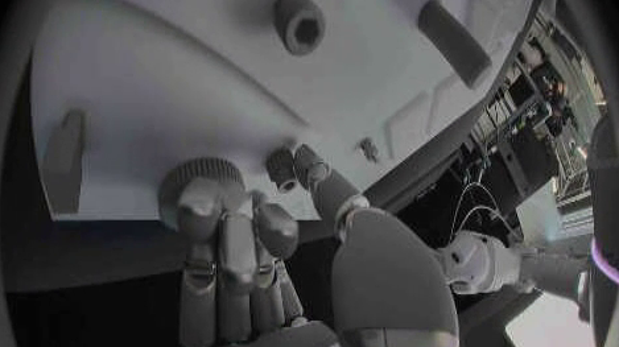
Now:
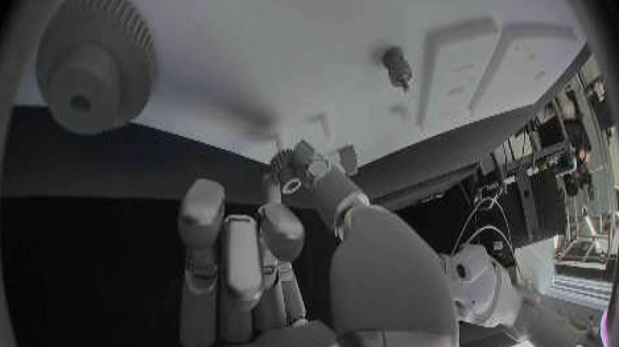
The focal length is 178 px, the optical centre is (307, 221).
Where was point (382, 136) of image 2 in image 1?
[370, 173]
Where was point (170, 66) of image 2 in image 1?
[249, 183]
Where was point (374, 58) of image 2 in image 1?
[359, 143]
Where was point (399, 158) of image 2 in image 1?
[386, 178]
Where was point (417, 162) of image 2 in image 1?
[403, 174]
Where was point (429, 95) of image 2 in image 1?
[397, 142]
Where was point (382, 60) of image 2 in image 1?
[363, 142]
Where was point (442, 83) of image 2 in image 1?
[404, 133]
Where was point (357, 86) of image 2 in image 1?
[350, 159]
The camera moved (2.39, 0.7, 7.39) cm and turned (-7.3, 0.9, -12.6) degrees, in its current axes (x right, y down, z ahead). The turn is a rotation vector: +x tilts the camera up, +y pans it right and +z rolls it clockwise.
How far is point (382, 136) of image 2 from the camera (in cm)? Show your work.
Same point in image 1: (370, 173)
Lens distortion: too large to triangulate
Estimated depth ≈ 18.3 cm
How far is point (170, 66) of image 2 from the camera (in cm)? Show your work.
Same point in image 1: (249, 183)
Lens distortion: too large to triangulate
Estimated depth ≈ 5.6 cm
